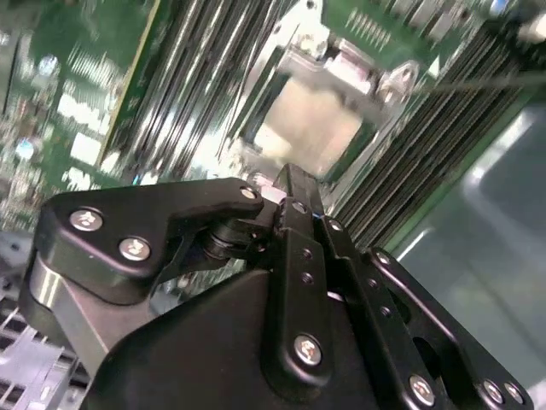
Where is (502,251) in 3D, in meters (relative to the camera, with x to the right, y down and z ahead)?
(0.104, 0.022, 0.151)

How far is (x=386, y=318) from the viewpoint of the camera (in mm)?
83

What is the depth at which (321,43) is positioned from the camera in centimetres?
15.2

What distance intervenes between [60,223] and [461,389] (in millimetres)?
99

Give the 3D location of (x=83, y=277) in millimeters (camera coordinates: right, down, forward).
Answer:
(-37, 15, 66)

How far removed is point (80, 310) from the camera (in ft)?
0.210

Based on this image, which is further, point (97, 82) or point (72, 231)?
point (97, 82)

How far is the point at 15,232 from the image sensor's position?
0.217 meters

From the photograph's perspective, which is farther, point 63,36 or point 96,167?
point 96,167

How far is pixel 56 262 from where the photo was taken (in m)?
0.066

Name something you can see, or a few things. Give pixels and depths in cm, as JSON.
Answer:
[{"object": "cpu", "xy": [317, 126], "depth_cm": 16.7}]

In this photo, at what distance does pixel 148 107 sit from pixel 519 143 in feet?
0.621

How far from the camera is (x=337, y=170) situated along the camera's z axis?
0.181 metres

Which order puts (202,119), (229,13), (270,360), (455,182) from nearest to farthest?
(270,360), (229,13), (202,119), (455,182)

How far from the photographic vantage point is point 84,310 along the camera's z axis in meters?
0.064

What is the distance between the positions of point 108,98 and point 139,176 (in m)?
0.041

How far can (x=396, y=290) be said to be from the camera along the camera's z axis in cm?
10.9
